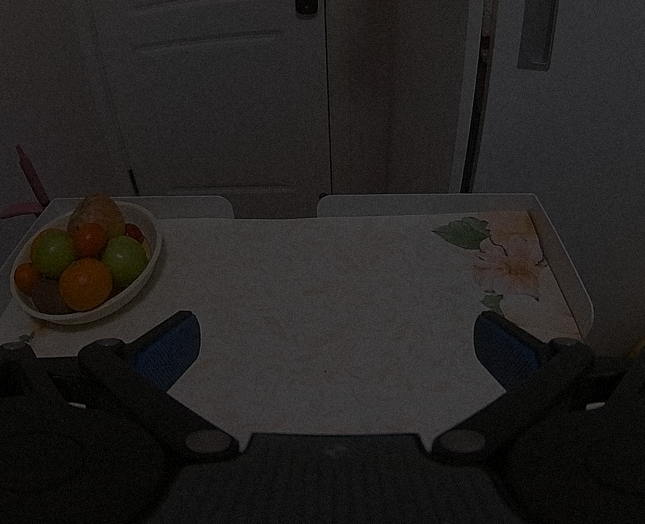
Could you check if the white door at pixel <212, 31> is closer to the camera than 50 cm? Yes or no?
no
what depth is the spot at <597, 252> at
65.7 cm
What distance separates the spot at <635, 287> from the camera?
72.6 cm
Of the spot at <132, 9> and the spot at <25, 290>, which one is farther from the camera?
the spot at <132, 9>
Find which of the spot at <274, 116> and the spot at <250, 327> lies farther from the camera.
the spot at <274, 116>
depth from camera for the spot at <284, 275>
46.3 cm
